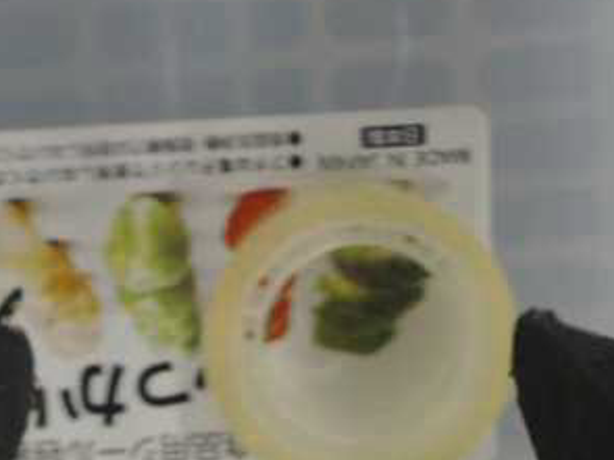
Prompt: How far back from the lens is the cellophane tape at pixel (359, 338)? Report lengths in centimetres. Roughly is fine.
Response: approx. 19 centimetres

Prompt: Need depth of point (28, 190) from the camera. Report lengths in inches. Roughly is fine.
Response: approx. 7 inches

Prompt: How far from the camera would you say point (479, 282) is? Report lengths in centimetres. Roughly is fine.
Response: approx. 18 centimetres

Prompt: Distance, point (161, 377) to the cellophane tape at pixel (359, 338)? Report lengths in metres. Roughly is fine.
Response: approx. 0.03 metres

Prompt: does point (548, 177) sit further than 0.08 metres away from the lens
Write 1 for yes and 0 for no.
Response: 1

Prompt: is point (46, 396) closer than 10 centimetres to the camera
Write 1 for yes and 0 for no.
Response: 0

